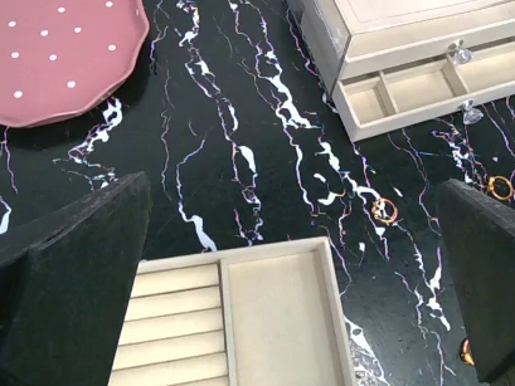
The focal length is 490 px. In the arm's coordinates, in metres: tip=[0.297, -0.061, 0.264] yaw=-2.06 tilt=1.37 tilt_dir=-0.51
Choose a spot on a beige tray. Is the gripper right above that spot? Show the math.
Beige tray: at (233, 337)
Spot straight below the gripper: (263, 312)
Offset right in the picture ≈ -0.021 m
Offset up in the picture ≈ -0.018 m
Picture right, in the arm's axes = (cos(yaw), sin(yaw)) = (cos(-2.06), sin(-2.06)) = (-0.470, -0.883)
Picture up, in the arm's axes = (-sin(yaw), cos(yaw)) = (0.883, -0.470)
Move = offset right × picture right + offset up × picture up = -0.021 × (-0.470, -0.883) + (-0.018) × (0.883, -0.470) = (-0.006, 0.027) m
Target = tip + move = (0.297, -0.061) + (-0.006, 0.027) = (0.291, -0.034) m
Length of the move = √((-0.006)² + 0.027²) = 0.028 m
Lined up (within 0.02 m)? 0.028 ≥ 0.02, so no
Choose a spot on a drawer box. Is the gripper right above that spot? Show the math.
Drawer box: at (393, 98)
Spot straight below the gripper: (263, 312)
Offset right in the picture ≈ 0.108 m
Offset up in the picture ≈ 0.181 m
Picture right, in the arm's axes = (cos(yaw), sin(yaw)) = (cos(-2.06), sin(-2.06)) = (-0.470, -0.883)
Picture up, in the arm's axes = (-sin(yaw), cos(yaw)) = (0.883, -0.470)
Move = offset right × picture right + offset up × picture up = 0.108 × (-0.470, -0.883) + 0.181 × (0.883, -0.470) = (0.109, -0.180) m
Target = tip + move = (0.297, -0.061) + (0.109, -0.180) = (0.406, -0.241) m
Length of the move = √(0.109² + (-0.180)²) = 0.210 m
Lined up (within 0.02 m)? 0.210 ≥ 0.02, so no
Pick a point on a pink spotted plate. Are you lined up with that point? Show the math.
Pink spotted plate: at (35, 34)
Spot straight below the gripper: (263, 312)
Offset right in the picture ≈ -0.220 m
Offset up in the picture ≈ 0.234 m
Picture right, in the arm's axes = (cos(yaw), sin(yaw)) = (cos(-2.06), sin(-2.06)) = (-0.470, -0.883)
Picture up, in the arm's axes = (-sin(yaw), cos(yaw)) = (0.883, -0.470)
Move = offset right × picture right + offset up × picture up = -0.220 × (-0.470, -0.883) + 0.234 × (0.883, -0.470) = (0.310, 0.084) m
Target = tip + move = (0.297, -0.061) + (0.310, 0.084) = (0.607, 0.023) m
Length of the move = √(0.310² + 0.084²) = 0.321 m
Lined up (within 0.02 m)? 0.321 ≥ 0.02, so no
